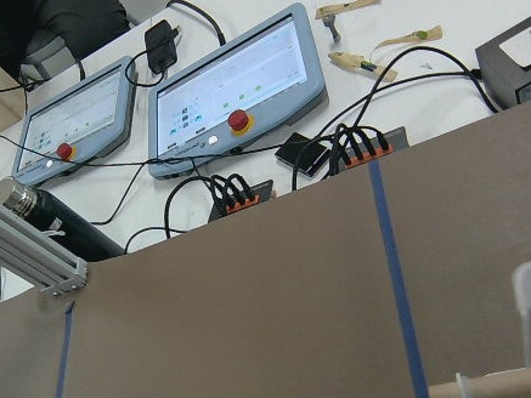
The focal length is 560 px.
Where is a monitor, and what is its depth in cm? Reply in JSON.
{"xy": [261, 81], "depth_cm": 83.2}
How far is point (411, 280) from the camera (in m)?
0.479
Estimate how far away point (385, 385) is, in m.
0.450
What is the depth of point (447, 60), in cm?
69.7
